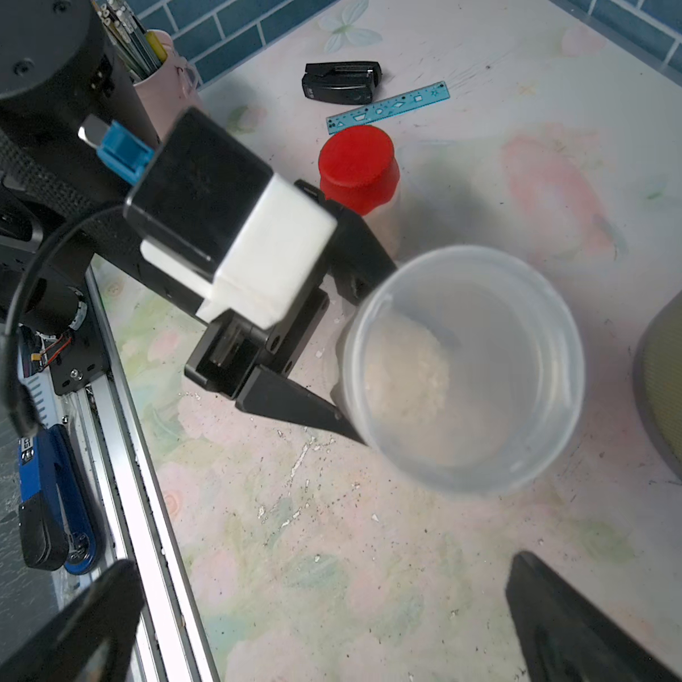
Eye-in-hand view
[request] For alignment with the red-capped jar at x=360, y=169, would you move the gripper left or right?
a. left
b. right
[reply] b. right
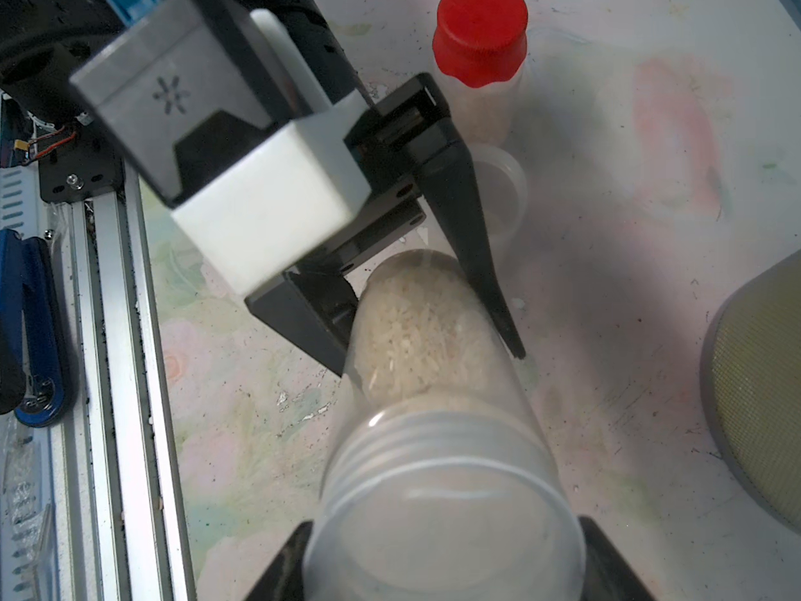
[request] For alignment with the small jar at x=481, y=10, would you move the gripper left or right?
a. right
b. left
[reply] a. right
